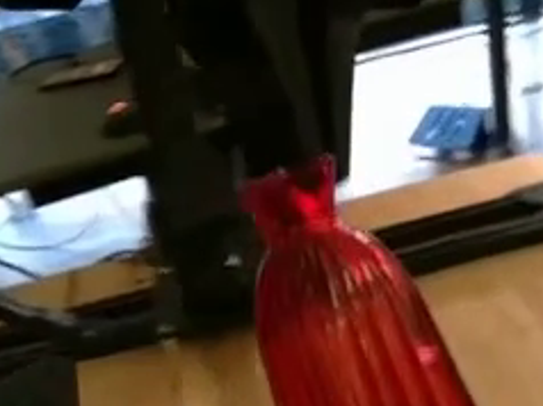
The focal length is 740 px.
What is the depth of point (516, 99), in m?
3.12
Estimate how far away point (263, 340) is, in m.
0.25
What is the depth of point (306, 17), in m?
0.25
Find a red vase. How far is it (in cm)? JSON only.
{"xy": [375, 404], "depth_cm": 22.9}
